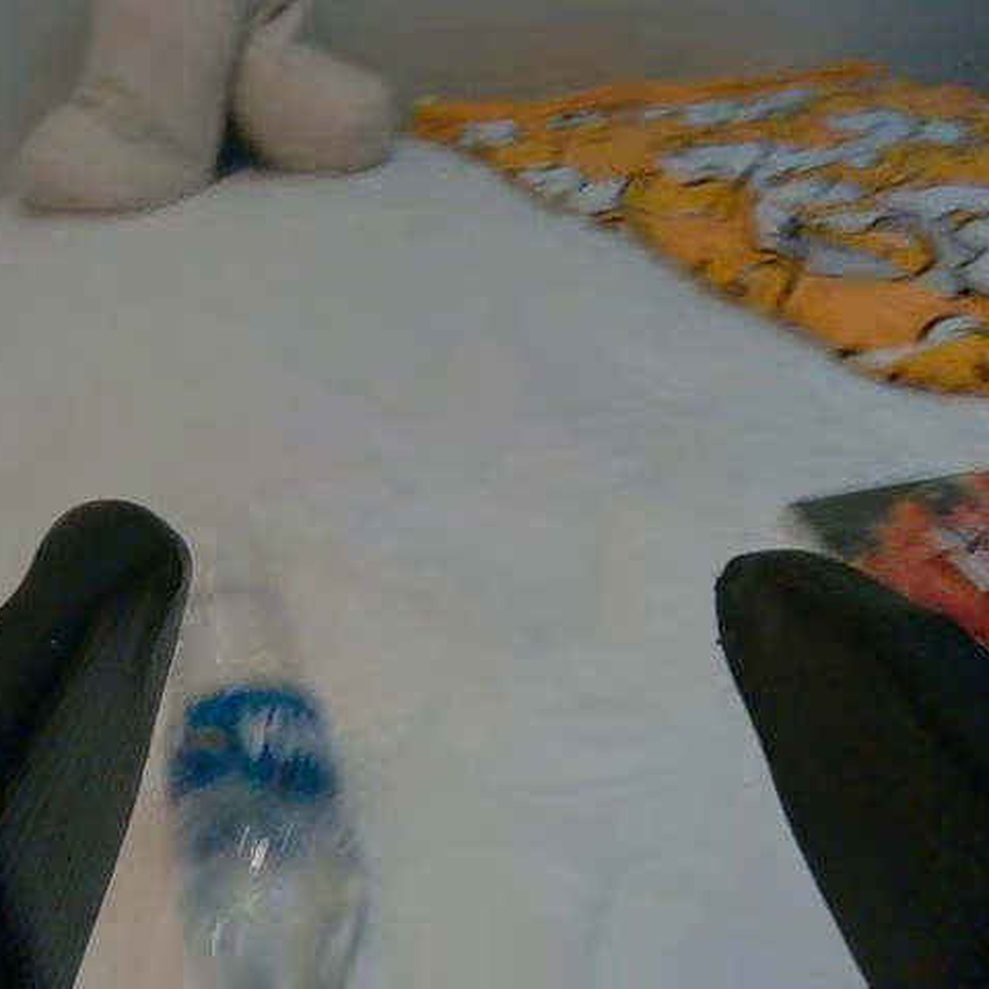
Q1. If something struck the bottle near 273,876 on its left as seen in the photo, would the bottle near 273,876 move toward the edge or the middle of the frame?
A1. The middle.

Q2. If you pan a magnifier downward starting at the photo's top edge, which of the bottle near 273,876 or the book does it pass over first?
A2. The book.

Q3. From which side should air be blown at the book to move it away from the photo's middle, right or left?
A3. Left.

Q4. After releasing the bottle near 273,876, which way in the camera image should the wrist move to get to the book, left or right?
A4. Right.

